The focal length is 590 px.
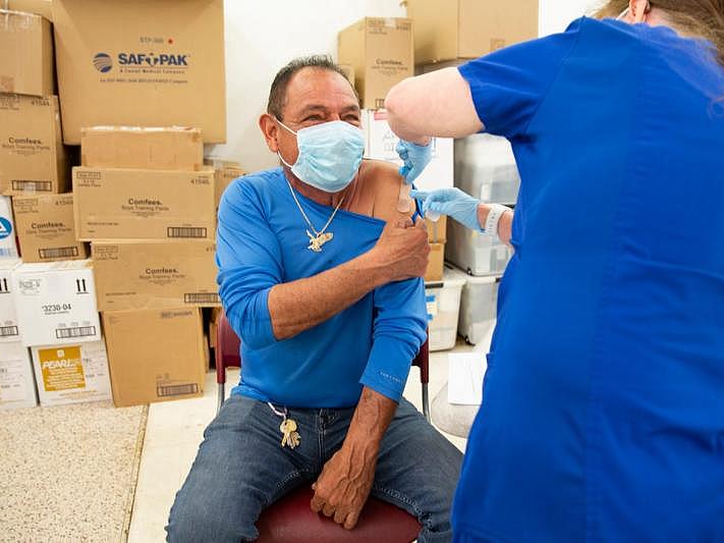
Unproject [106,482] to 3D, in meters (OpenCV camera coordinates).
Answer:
(-0.92, 0.76, 2.12)

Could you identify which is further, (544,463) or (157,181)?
(157,181)

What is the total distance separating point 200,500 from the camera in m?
1.13

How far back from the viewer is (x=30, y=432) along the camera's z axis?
8.01ft

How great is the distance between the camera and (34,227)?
2.53m

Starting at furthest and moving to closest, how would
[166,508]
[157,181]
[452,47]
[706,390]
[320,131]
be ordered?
1. [452,47]
2. [157,181]
3. [166,508]
4. [320,131]
5. [706,390]

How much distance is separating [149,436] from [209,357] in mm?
605

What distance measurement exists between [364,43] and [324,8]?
20.1 inches

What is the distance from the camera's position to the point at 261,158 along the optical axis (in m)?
3.22

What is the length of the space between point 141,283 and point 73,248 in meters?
0.39

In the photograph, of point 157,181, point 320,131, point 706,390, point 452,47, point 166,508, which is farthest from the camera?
point 452,47

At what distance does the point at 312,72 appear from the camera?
1.45 m

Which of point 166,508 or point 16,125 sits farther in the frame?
point 16,125

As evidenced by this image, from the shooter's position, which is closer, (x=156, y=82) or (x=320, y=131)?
(x=320, y=131)

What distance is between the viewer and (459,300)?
325 cm

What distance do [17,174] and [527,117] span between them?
94.6 inches

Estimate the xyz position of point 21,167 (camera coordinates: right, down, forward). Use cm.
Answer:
(-145, -44, 250)

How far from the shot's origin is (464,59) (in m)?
2.92

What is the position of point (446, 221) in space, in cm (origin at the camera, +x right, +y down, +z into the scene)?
(47, -28, 325)

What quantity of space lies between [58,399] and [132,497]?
875 mm

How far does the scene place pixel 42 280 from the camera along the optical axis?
7.99ft

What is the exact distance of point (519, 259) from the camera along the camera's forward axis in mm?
846

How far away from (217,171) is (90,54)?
0.70 metres
